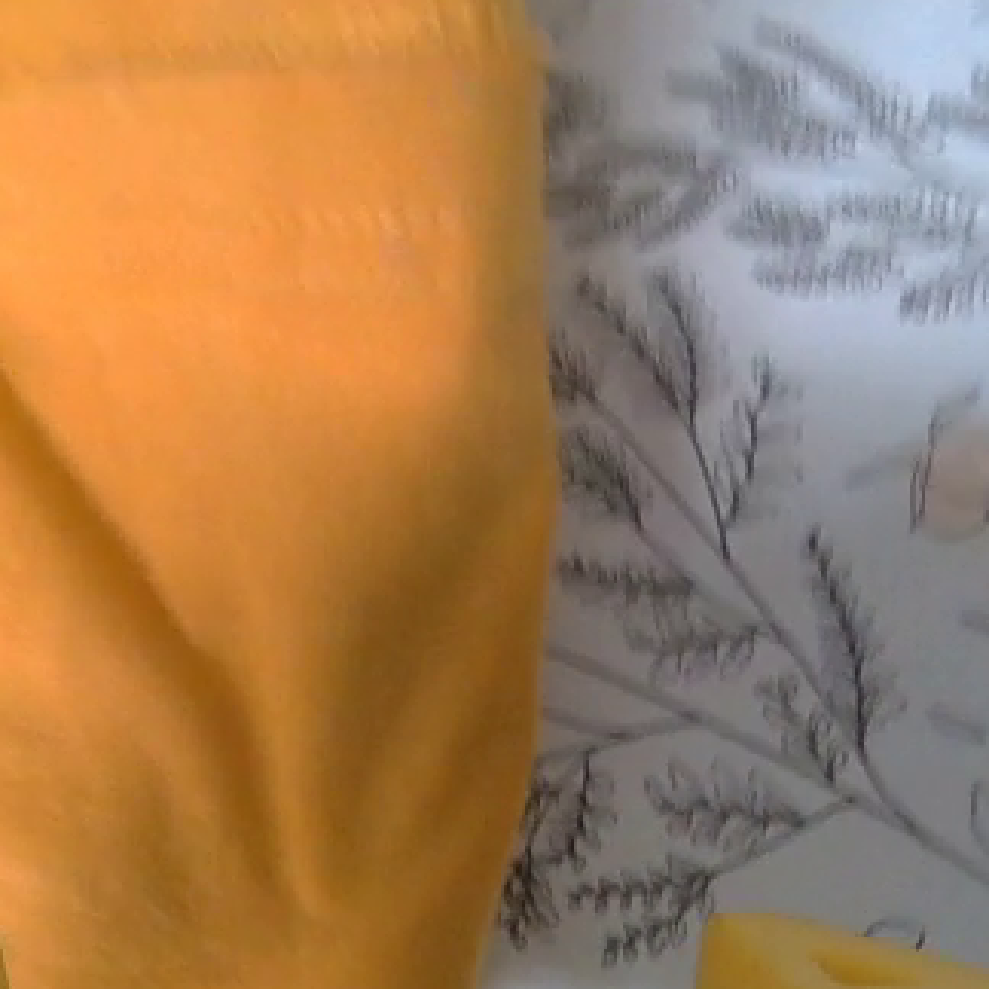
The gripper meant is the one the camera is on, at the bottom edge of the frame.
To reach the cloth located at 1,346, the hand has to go left.
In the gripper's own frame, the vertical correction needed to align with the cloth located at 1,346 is 0.027 m up.
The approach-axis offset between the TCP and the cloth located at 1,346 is 0.079 m.
